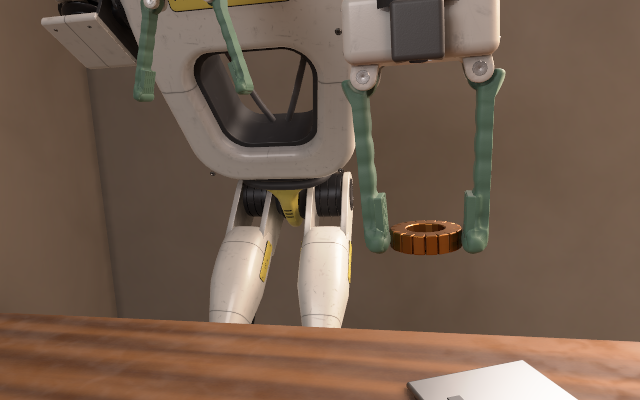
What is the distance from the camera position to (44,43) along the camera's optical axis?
6.640 ft

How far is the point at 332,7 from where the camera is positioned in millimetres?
842

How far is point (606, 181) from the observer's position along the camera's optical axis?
6.202 feet

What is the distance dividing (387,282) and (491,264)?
41.4cm

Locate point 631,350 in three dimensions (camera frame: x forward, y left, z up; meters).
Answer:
(0.510, -0.303, -0.147)

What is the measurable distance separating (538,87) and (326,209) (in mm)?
1116

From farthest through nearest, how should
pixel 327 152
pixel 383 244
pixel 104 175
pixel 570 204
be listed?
pixel 104 175, pixel 570 204, pixel 327 152, pixel 383 244

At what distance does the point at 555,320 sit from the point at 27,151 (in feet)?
6.871

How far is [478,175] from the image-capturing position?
0.352 metres

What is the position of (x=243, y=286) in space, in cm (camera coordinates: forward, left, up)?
(108.3, 15.8, -17.9)

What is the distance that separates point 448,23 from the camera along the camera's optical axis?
32.7 centimetres

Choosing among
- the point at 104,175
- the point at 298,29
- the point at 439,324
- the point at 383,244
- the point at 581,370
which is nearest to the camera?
the point at 383,244

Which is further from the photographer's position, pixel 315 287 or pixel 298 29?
pixel 315 287

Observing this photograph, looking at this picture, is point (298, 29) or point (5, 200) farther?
point (5, 200)

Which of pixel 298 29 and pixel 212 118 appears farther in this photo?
pixel 212 118

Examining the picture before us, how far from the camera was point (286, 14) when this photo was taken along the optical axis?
2.828ft

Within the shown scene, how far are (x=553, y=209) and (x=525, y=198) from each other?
10.8 centimetres

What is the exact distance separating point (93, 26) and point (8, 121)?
1184 millimetres

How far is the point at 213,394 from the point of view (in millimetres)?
470

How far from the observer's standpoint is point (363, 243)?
213.3 centimetres

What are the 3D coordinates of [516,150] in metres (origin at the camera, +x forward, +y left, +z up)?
(1.938, -0.728, 0.183)

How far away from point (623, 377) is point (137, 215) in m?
2.169

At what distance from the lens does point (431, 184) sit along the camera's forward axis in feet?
6.658
